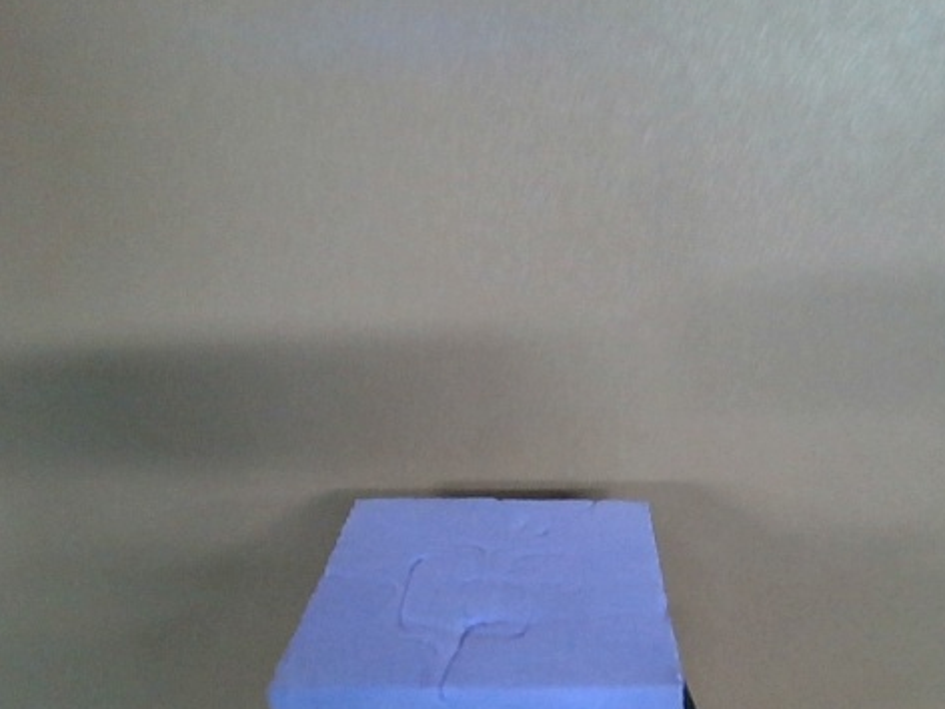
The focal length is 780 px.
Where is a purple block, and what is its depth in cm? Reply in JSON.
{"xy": [477, 697], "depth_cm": 11.0}
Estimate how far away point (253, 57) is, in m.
0.172
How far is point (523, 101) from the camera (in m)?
0.172
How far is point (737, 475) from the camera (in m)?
0.190
